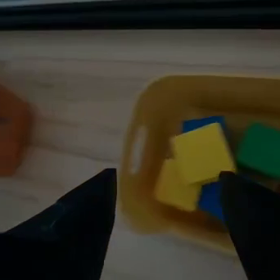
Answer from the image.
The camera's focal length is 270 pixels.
forward gripper travel left to the yellow bin at pixel <151, 117> (centimeters)	9.0
hand lateral shift for the yellow bin at pixel <151, 117> (centimeters; count right as positive)	-0.6
